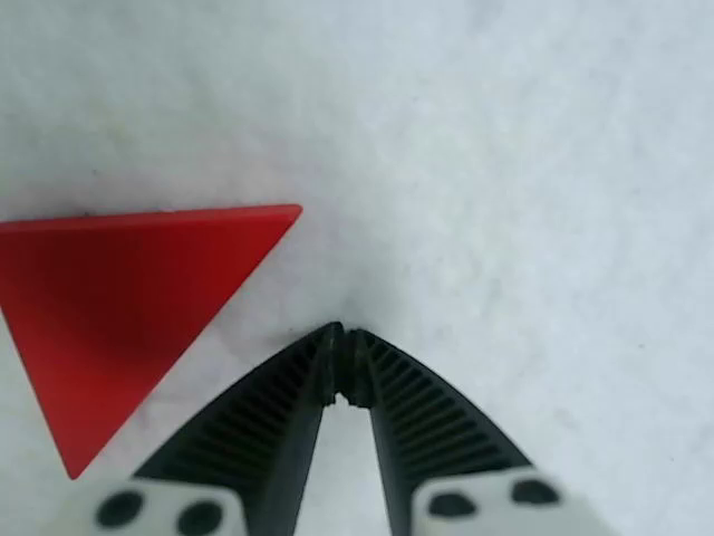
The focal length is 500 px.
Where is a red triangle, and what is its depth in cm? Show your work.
Position in the image: (107, 296)
Endpoints: (44, 221), (189, 345)
Apparent size = sqrt((189 - 44)^2 + (345 - 221)^2) = 191 px
Physical size: about 4.0 cm
Distance from the camera = focal length * physical size / apparent size = 500 * 4.0 / 191 = 10.5 cm
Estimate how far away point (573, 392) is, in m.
0.119
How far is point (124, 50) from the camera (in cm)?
9.4
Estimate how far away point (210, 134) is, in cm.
9.9
